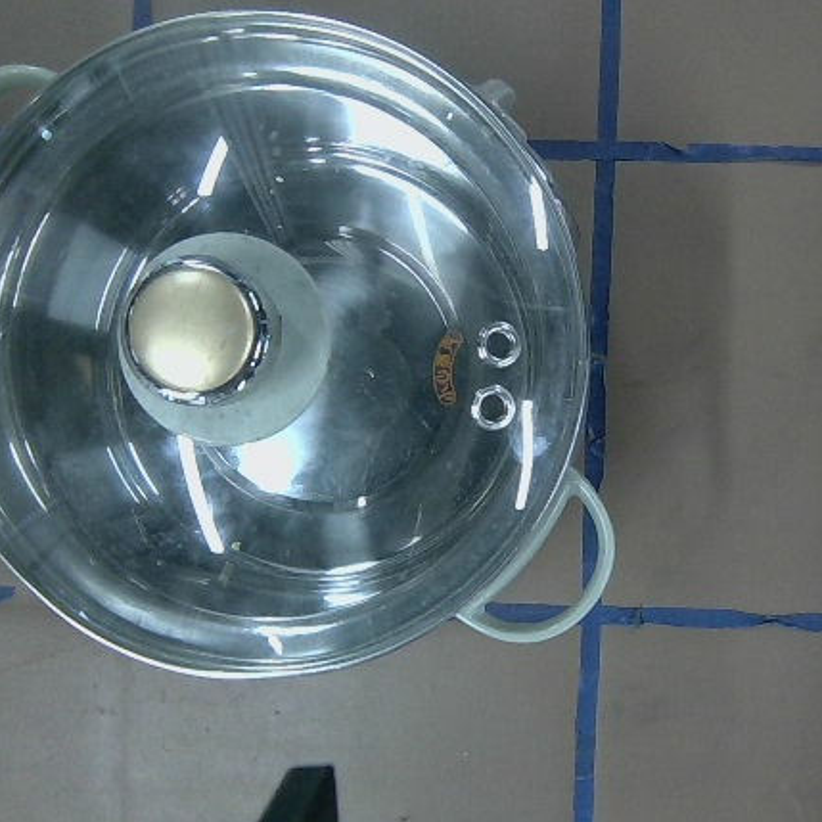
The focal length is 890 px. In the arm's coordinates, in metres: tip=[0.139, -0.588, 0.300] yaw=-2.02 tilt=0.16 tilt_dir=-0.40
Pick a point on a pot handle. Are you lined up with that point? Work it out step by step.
Pot handle: at (476, 616)
Going straight down, the gripper lands at: (568, 601)
Gap right in the picture ≈ -0.038 m
Gap up in the picture ≈ 0.007 m
Picture right, in the arm's axes = (cos(yaw), sin(yaw)) = (cos(-2.02), sin(-2.02)) = (-0.434, -0.901)
Picture up, in the arm's axes = (-sin(yaw), cos(yaw)) = (0.901, -0.434)
Move = gap right × picture right + gap up × picture up = -0.038 × (-0.434, -0.901) + 0.007 × (0.901, -0.434) = (0.023, 0.031) m
Goal = tip + move = (0.139, -0.588) + (0.023, 0.031) = (0.162, -0.557) m
Distance to move = √(0.023² + 0.031²) = 0.039 m
Lined up (within 0.02 m)? 0.039 ≥ 0.02, so no
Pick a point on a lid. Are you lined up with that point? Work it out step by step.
Lid: at (257, 343)
Going straight down, the gripper lands at: (568, 601)
Gap right in the picture ≈ -0.093 m
Gap up in the picture ≈ 0.099 m
Picture right, in the arm's axes = (cos(yaw), sin(yaw)) = (cos(-2.02), sin(-2.02)) = (-0.434, -0.901)
Picture up, in the arm's axes = (-sin(yaw), cos(yaw)) = (0.901, -0.434)
Move = gap right × picture right + gap up × picture up = -0.093 × (-0.434, -0.901) + 0.099 × (0.901, -0.434) = (0.130, 0.041) m
Goal = tip + move = (0.139, -0.588) + (0.130, 0.041) = (0.269, -0.547) m
Distance to move = √(0.130² + 0.041²) = 0.136 m
Lined up (within 0.02 m)? 0.136 ≥ 0.02, so no
